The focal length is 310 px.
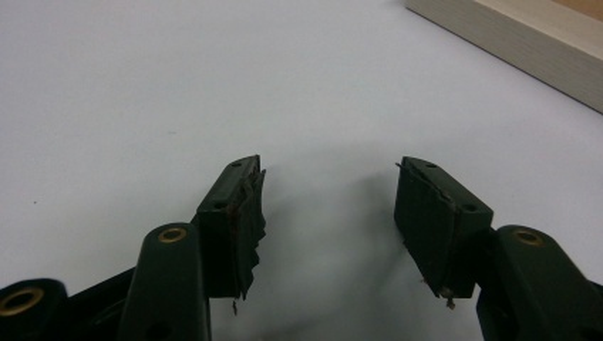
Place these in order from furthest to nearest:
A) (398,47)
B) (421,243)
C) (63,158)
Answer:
(398,47), (63,158), (421,243)

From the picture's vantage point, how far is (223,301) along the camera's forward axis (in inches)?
3.88

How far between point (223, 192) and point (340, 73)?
0.100 m

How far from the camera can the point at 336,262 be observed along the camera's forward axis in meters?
0.103

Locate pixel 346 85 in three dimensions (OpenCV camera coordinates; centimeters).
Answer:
(2.1, -4.0, 14.7)

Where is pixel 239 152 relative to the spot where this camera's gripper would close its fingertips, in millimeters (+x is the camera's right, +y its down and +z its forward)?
(-36, -15, 16)

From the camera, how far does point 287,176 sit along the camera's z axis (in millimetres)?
121

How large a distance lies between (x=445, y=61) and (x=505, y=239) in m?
0.117

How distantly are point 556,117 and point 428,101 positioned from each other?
5.2cm

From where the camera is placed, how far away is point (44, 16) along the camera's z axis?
0.608 ft

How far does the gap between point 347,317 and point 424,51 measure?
0.131m

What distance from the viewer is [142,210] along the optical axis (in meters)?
0.116

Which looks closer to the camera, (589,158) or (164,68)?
(589,158)

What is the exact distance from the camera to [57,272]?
0.354 feet

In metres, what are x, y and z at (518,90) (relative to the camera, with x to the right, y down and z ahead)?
(0.098, -0.037, 0.139)

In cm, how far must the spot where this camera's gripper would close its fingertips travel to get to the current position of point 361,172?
1.7

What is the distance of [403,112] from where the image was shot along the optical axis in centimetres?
13.6

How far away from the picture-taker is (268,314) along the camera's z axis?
0.316 feet

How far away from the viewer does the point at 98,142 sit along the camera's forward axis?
0.438ft

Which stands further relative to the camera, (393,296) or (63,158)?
(63,158)

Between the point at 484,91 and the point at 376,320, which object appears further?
the point at 484,91

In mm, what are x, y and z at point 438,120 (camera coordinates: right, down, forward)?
(59, -22, 133)

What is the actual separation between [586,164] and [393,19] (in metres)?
0.113

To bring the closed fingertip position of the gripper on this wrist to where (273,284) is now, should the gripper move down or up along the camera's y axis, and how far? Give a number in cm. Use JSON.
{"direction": "down", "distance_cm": 3.0}

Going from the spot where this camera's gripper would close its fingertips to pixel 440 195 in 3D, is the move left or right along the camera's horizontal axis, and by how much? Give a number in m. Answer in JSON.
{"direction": "right", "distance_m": 0.023}

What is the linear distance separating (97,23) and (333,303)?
201mm

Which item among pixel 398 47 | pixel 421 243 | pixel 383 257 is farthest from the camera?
pixel 398 47
